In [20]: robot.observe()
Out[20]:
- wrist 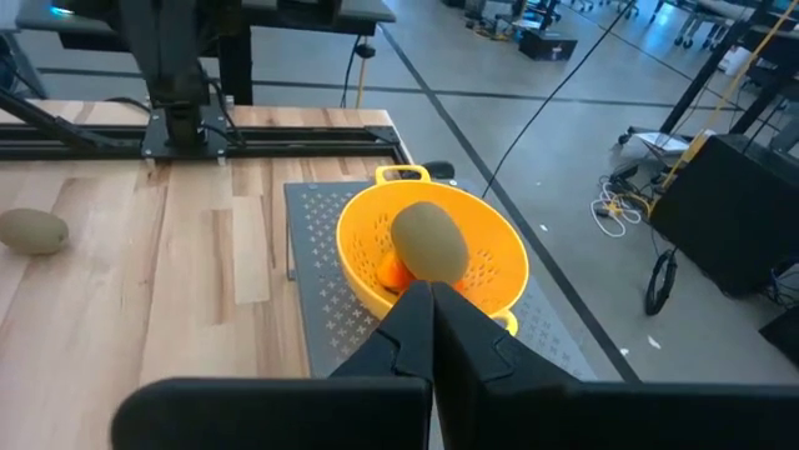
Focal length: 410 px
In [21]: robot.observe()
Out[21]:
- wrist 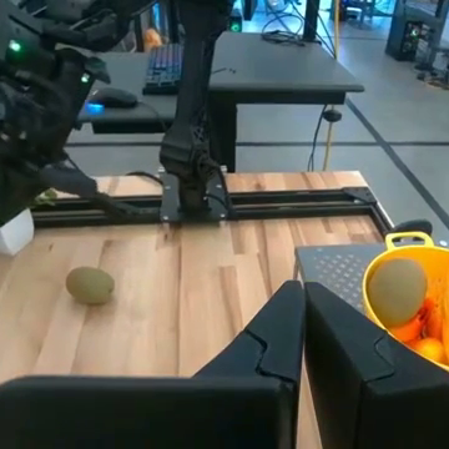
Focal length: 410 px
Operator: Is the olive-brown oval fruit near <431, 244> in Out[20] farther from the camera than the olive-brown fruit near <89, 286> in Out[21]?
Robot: No.
